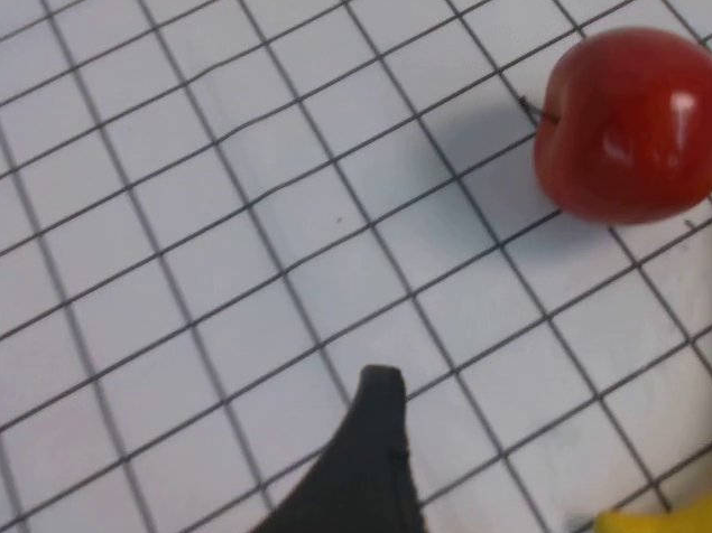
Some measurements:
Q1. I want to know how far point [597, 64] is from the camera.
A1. The camera is 26.4 centimeters from point [597, 64].

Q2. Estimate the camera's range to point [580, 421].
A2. Estimated at 29.9 centimeters.

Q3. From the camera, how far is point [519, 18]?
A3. Maybe 37.2 centimeters.

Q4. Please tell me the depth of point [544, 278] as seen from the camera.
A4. Maybe 32.3 centimeters.

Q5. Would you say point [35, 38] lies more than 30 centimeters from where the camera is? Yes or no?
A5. Yes

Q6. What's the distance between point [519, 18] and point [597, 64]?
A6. About 12.3 centimeters, straight-line.

